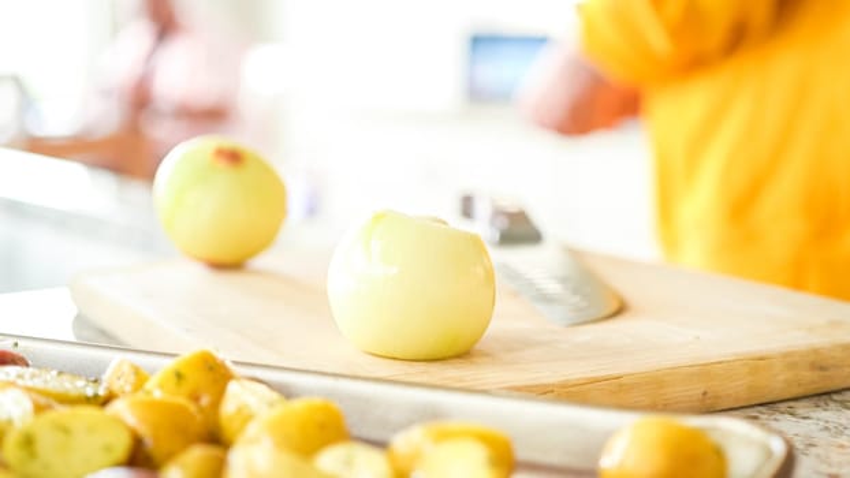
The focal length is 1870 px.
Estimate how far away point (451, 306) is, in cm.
108.6
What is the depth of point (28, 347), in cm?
93.7
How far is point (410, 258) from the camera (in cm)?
107.9
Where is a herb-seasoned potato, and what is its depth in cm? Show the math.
Position in the image: (298, 425)
Edge pixels: (242, 432), (345, 422)
Size in the image = √((345 − 242)² + (432 − 422)²) = 103 px
Physical size ≈ 4.5 cm
Depth = focal length × physical size ÷ size in the image = 1870 × 4.5 ÷ 103 = 81.7 cm
